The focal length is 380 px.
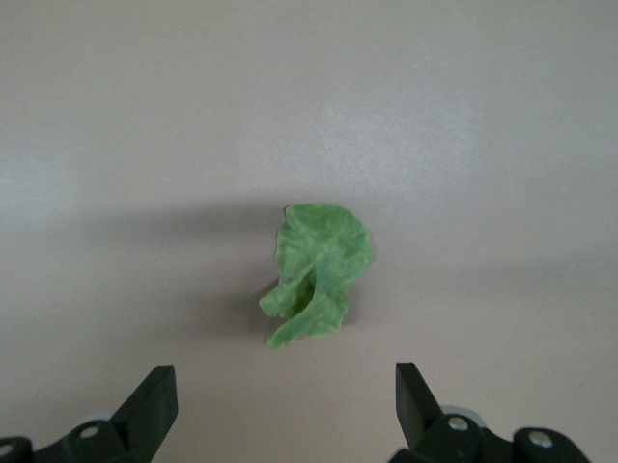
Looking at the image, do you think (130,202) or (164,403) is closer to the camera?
(164,403)

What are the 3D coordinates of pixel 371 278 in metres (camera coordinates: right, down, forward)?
(0.054, 0.041, 0.335)

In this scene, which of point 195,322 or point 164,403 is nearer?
point 164,403

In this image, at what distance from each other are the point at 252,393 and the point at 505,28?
0.388 m

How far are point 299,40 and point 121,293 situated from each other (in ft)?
0.886

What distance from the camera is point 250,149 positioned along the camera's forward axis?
1.047 feet

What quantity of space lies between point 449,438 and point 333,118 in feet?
0.873

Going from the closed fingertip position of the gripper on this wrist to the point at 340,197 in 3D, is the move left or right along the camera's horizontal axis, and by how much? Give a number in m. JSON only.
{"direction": "right", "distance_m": 0.036}

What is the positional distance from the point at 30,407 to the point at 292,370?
24.8cm

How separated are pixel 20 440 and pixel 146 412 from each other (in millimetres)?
33

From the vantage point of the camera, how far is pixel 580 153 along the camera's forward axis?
0.320 metres

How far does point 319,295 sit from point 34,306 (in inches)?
10.22

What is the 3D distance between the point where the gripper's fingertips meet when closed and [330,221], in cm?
17.3

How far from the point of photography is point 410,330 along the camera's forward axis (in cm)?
34.0

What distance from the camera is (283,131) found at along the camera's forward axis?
1.041 feet

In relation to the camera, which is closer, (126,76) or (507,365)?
(126,76)

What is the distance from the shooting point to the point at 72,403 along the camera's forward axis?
1.139ft

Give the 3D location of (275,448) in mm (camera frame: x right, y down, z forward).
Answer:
(-34, 205, 354)

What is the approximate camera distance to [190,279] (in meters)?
0.333

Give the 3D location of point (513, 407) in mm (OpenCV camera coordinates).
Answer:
(191, 165, 350)

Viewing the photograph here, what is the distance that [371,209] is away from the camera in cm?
32.7

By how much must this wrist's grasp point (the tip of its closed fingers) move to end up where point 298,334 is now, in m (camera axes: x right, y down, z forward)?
(0.000, 0.029, 0.164)

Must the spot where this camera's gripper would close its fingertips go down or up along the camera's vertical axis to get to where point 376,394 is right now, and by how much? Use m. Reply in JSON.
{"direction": "down", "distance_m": 0.092}

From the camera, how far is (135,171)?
32.1 centimetres

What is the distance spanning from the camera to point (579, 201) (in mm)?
325
